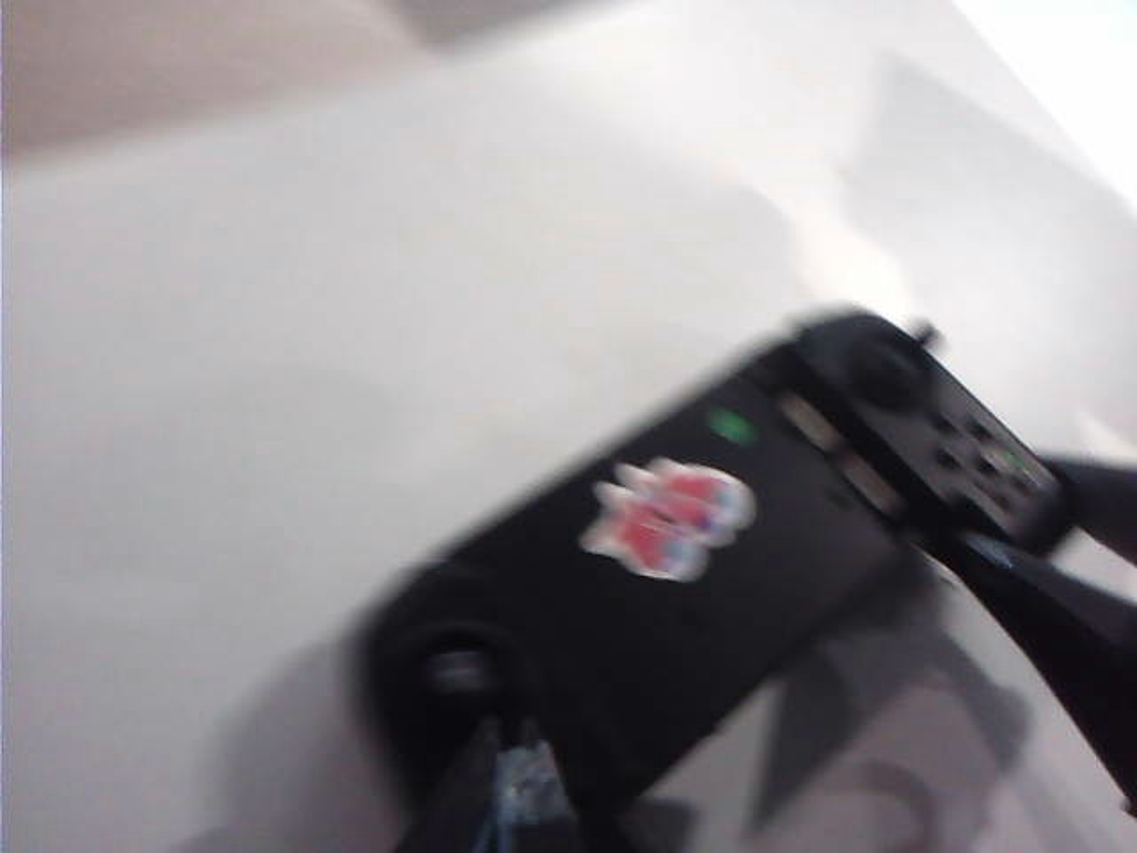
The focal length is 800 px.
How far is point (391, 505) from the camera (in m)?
0.243
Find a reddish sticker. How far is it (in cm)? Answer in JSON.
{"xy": [668, 510], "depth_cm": 23.8}
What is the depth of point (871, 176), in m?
0.365
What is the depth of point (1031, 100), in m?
0.427
